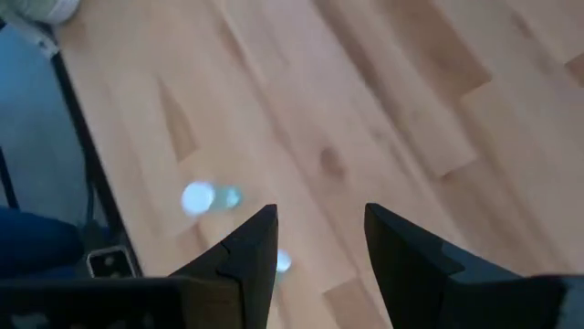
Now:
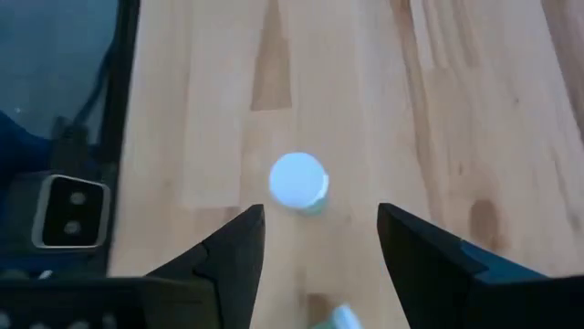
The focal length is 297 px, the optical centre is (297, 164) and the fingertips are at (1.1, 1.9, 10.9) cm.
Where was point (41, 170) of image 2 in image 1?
[82, 256]
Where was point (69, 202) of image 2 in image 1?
[105, 264]
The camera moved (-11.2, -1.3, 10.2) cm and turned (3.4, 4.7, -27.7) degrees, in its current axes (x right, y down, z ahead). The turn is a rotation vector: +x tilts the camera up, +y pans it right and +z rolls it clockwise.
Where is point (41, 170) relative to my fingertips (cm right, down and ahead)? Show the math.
Match in image 1: (82, 256)
Lens distortion: small, but the shift is too small to rely on once the turn is undone
Depth ≈ 17.4 cm
Right of the camera ≈ -15.2 cm
Down from the camera ≈ 0.3 cm
From the fingertips = (right, down, depth) − fingertips = (-15.2, 0.3, 17.4) − (1.1, 1.9, 10.9) = (-16.3, -1.6, 6.5) cm
Between the fingers? no
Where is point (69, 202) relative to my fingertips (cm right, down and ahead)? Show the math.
Match in image 1: (105, 264)
Lens distortion: small, but the shift is too small to rely on once the turn is undone
Depth ≈ 17.9 cm
Right of the camera ≈ -13.9 cm
Down from the camera ≈ 2.3 cm
From the fingertips = (right, down, depth) − fingertips = (-13.9, 2.3, 17.9) − (1.1, 1.9, 10.9) = (-15.0, 0.4, 7.0) cm
Between the fingers? no
